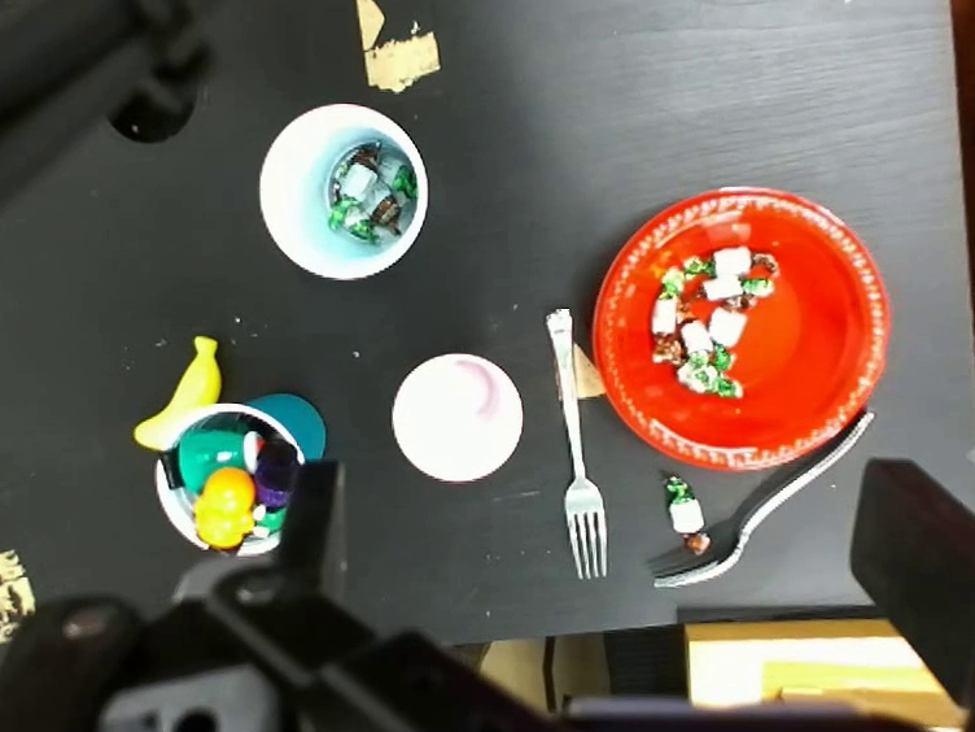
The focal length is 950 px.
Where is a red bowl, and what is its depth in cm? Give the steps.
Pixel: (809, 348)
Endpoints: (604, 383), (878, 274)
Apparent span = √((878 − 604)² + (383 − 274)²) = 295 px
Physical span ≈ 17.7 cm
Depth = focal length × physical span ÷ apparent span = 950 × 17.7 ÷ 295 = 57.0 cm
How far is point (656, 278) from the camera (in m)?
0.629
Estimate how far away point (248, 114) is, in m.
0.660
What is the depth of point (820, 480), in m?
0.660
